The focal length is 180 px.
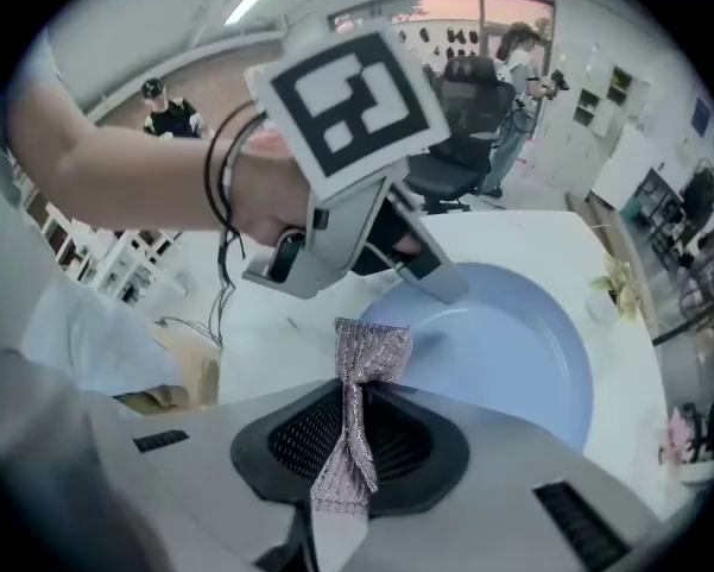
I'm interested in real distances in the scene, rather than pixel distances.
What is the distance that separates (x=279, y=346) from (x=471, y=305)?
0.215 meters

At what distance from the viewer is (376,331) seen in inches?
4.78

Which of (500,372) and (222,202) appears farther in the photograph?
(500,372)

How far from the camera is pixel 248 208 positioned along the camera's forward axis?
9.4 centimetres

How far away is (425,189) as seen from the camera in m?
0.854

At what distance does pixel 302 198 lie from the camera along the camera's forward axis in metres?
0.090

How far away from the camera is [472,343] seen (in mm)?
159

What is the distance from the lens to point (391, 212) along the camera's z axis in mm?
101

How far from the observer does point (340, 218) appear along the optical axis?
8.4cm

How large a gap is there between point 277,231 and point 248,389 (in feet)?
0.553

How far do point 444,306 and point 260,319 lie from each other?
216 millimetres

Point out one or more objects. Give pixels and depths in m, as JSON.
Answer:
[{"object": "plate", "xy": [509, 344], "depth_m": 0.148}, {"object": "scrubber", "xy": [366, 368], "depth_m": 0.106}]

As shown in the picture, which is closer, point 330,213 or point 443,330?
point 330,213

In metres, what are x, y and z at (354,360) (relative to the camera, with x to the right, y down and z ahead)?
(-0.001, 0.049, 0.112)

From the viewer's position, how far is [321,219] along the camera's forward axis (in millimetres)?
82

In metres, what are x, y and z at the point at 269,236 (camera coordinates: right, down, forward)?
(-0.059, -0.034, 0.112)

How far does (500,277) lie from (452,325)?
73mm

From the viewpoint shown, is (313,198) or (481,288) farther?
(481,288)
